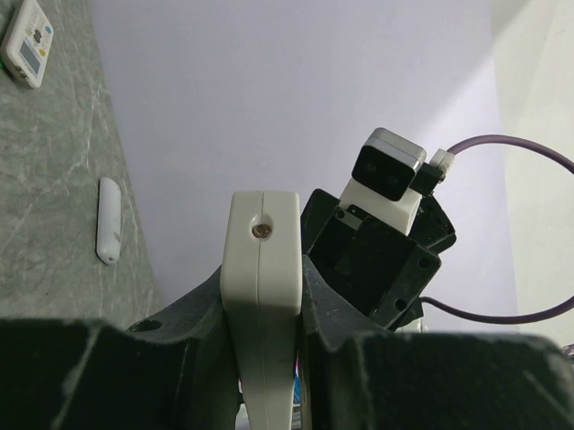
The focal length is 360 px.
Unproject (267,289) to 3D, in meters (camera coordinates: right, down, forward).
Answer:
(-0.004, 0.017, 0.082)

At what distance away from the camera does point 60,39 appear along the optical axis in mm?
546

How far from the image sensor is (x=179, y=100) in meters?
0.762

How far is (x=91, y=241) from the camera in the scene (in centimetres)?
50.0

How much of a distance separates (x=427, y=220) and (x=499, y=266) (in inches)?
28.71

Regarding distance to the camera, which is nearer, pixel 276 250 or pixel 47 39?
pixel 276 250

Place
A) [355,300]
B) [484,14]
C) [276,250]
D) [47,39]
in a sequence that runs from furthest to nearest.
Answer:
[484,14] > [47,39] > [355,300] > [276,250]

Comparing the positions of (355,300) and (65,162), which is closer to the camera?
(355,300)

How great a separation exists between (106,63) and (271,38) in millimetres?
350

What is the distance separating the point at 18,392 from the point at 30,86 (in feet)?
1.595

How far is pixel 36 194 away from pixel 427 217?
1.349 ft

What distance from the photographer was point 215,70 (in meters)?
0.767

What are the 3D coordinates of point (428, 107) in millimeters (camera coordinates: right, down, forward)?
(328, -248, 825)

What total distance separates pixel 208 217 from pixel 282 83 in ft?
1.094

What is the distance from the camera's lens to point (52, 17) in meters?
0.534

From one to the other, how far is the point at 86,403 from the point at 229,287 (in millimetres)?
53

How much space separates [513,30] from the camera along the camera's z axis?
86.6 centimetres

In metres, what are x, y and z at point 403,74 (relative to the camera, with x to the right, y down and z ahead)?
(0.264, -0.319, 0.812)

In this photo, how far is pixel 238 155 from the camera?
78.0 centimetres

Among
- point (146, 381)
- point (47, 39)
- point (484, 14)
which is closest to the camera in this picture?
point (146, 381)

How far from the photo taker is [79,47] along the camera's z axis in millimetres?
609

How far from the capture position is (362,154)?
0.256 m

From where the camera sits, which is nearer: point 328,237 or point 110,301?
point 328,237
